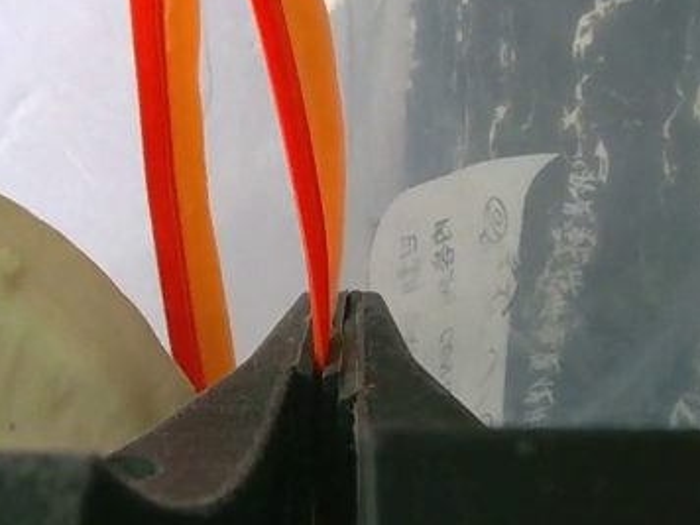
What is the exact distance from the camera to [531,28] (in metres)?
0.537

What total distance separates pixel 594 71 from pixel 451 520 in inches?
19.05

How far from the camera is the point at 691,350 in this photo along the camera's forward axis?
43.5cm

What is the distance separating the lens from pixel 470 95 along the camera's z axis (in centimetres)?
62.3

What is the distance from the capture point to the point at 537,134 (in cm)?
54.5

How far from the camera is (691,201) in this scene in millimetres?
421

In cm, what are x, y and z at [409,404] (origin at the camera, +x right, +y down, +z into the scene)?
(0.7, 1.5, 9.5)

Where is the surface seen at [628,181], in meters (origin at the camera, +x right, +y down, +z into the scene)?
(0.155, -0.045, 0.467)

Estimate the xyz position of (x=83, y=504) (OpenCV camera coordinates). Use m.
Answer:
(-0.012, 0.011, 0.041)

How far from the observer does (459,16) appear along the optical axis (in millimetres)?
625

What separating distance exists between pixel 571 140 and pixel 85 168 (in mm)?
402

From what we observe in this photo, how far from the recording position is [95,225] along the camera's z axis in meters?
0.727

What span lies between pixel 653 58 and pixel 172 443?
40.9 centimetres

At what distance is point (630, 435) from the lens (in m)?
0.035

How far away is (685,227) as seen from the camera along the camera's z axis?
42.7 centimetres
